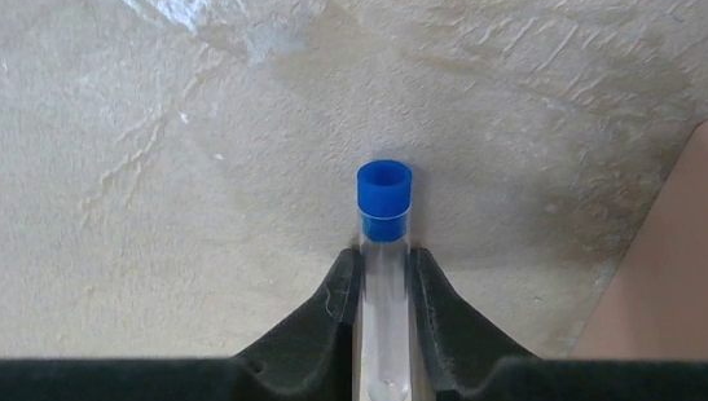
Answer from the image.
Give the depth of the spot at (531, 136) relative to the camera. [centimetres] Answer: 12.9 cm
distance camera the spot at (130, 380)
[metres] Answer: 0.035 m
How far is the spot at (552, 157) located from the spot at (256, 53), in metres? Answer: 0.072 m
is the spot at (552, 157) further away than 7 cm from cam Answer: yes
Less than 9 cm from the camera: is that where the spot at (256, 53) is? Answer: no
